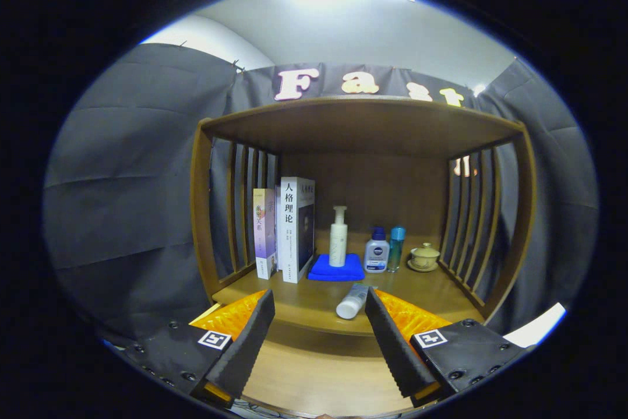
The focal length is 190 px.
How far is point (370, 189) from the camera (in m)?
0.545
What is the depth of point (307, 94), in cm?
100.8
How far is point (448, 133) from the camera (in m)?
0.267
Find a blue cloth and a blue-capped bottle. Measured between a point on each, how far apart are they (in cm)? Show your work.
Blue cloth: at (324, 273), depth ≈ 43.0 cm
Blue-capped bottle: at (397, 232), depth ≈ 44.8 cm
Gap across the image ≈ 20.9 cm
Depth gap = 44.8 - 43.0 = 1.8 cm
Distance = √(gap across the image² + depth gap²) = √(20.9² + 1.8²) = 21.0 cm
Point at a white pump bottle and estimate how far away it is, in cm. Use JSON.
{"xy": [337, 243], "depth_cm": 47.8}
